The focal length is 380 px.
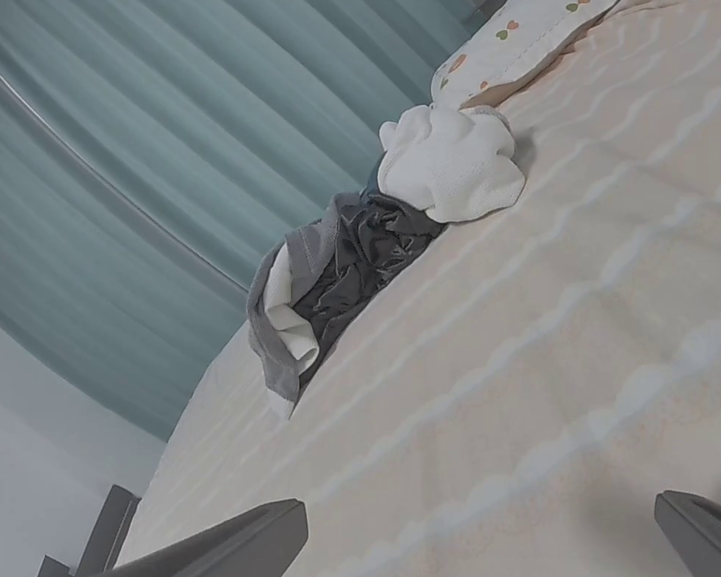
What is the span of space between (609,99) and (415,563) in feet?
1.36

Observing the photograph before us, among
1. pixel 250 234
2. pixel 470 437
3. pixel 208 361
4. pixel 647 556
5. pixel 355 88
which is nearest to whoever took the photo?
pixel 647 556

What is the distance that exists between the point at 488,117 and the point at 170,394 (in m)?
2.68

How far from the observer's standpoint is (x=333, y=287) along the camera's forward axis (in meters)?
0.47

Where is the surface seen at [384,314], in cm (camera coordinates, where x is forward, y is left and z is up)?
(41.5, -2.5, -2.7)

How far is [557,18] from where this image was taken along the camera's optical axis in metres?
0.50

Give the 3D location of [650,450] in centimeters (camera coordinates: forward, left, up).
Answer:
(10.2, -9.9, -5.8)

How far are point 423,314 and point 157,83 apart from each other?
1763mm

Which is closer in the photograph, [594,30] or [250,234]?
[594,30]

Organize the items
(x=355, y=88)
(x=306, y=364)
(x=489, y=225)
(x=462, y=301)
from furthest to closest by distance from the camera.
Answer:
(x=355, y=88)
(x=306, y=364)
(x=489, y=225)
(x=462, y=301)

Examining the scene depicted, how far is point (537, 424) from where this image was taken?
15.6cm

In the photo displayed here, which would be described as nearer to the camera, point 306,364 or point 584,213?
point 584,213

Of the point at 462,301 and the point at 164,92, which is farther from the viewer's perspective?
the point at 164,92

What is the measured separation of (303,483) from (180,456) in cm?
87.1

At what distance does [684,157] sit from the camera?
17.3 centimetres

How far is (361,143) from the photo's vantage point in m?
1.58

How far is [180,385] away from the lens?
242.8 cm

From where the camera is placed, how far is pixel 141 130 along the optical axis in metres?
1.64

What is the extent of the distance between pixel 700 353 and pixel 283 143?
169.8 cm

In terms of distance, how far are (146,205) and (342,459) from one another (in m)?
1.91

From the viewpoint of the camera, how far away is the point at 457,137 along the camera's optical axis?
1.150 feet

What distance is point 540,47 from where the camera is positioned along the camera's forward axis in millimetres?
527

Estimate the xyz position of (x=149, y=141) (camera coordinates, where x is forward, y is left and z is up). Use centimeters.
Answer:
(166.0, 97.3, 65.0)
